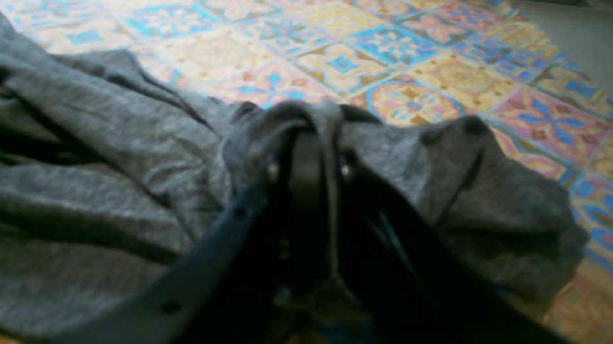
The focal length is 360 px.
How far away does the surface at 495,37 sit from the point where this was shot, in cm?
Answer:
44.1 cm
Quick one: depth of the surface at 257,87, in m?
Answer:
0.302 m
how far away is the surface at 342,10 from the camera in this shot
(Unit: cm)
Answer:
45.8 cm
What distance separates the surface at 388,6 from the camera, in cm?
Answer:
48.4 cm
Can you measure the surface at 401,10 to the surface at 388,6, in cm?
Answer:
2.0 cm
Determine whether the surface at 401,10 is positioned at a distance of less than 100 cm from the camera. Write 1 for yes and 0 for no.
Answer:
1
